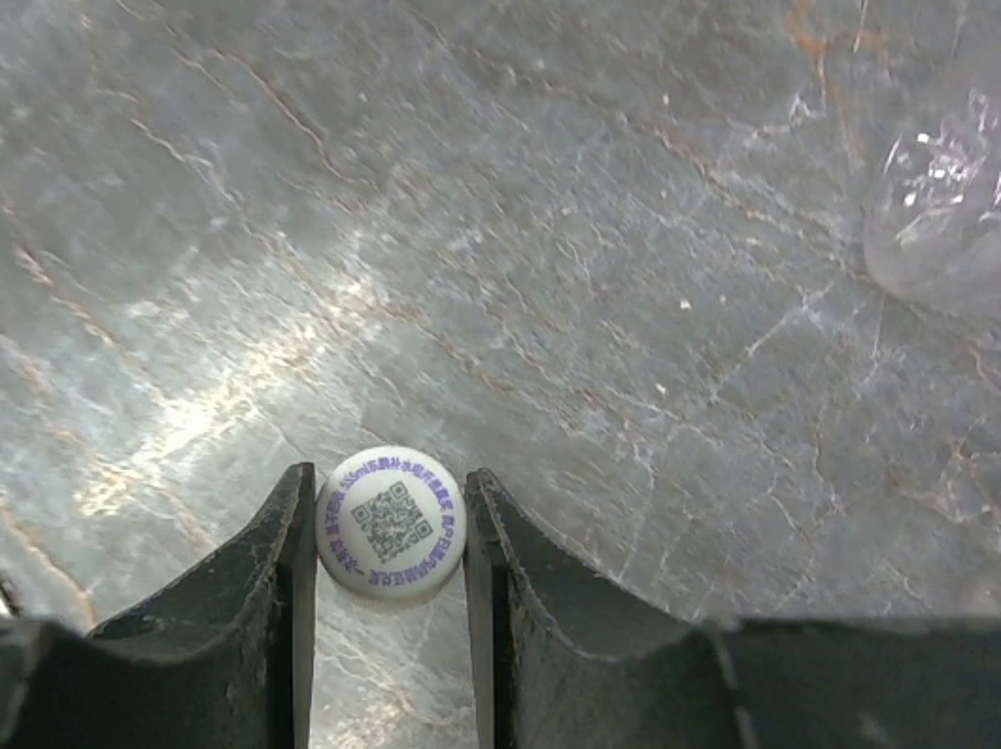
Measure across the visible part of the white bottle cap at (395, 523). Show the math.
Actual size ≈ 2.4 cm
Edge pixels: (316, 523), (465, 523)
Size in pixels = 465 − 316 = 149 px
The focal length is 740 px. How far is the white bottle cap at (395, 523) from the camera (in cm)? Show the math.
Depth = focal length × actual size / size in pixels = 740 × 2.4 / 149 = 11.9 cm
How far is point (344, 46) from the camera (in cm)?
23.2
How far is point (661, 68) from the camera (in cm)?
22.3
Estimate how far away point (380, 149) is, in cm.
22.8
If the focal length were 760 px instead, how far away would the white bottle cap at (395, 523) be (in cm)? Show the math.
Depth = focal length × actual size / size in pixels = 760 × 2.4 / 149 = 12.2 cm
